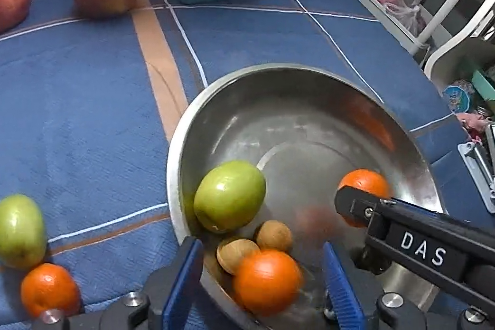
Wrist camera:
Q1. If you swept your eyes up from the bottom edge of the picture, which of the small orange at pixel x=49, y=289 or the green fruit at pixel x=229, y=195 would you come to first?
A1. the small orange

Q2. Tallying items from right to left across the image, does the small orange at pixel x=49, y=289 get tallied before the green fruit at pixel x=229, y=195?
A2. no

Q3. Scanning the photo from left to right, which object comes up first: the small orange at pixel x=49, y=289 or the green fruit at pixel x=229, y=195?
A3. the small orange

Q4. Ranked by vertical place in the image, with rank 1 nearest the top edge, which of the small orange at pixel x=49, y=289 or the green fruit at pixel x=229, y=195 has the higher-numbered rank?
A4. the small orange

